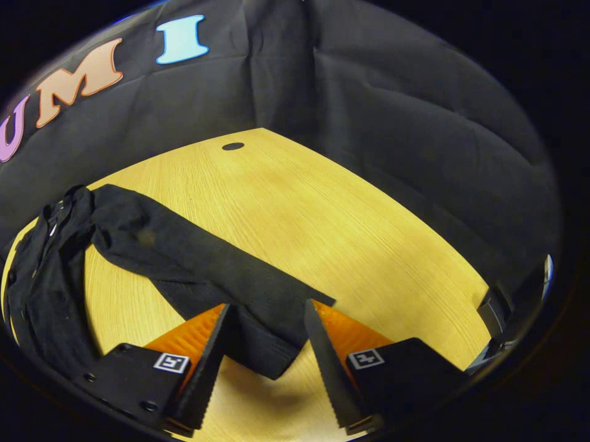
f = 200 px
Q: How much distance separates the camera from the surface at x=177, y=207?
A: 23.3cm.
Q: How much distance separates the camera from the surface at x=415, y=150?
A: 50.6cm.
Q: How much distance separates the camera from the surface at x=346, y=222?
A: 21.5cm.
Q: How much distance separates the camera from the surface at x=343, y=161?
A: 76.1cm.
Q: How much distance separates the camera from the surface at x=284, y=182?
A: 28.1cm.
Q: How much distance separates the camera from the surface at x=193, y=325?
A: 8.9cm.
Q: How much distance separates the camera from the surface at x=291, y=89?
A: 59.3cm.
